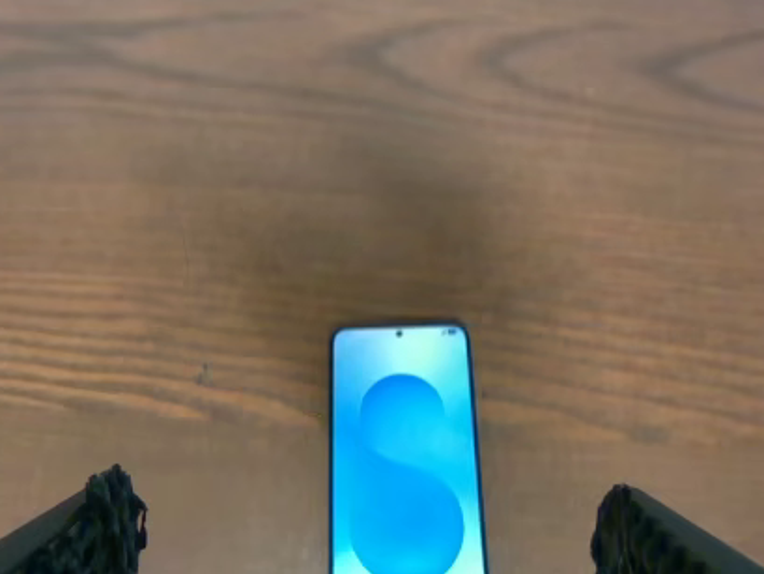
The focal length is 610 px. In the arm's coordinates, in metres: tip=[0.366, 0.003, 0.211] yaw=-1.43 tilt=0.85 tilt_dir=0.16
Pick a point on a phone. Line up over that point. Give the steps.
Phone: pixel (406, 483)
Where the gripper would land: (368, 546)
Offset right in the image: about 0.018 m
Offset up in the image: about 0.030 m
Image right, in the arm's axes = (cos(yaw), sin(yaw)) = (cos(-1.43), sin(-1.43)) = (0.140, -0.990)
Image up, in the arm's axes = (-sin(yaw), cos(yaw)) = (0.990, 0.140)
Move = offset right * image right + offset up * image up = 0.018 * (0.140, -0.990) + 0.030 * (0.990, 0.140) = (0.032, -0.014) m
Target = tip + move = (0.366, 0.003) + (0.032, -0.014) = (0.398, -0.011) m
Distance to move = sqrt(0.032^2 + (-0.014)^2) = 0.035 m
Lined up before moving (within 0.02 m)? 0.035 >= 0.02, so no
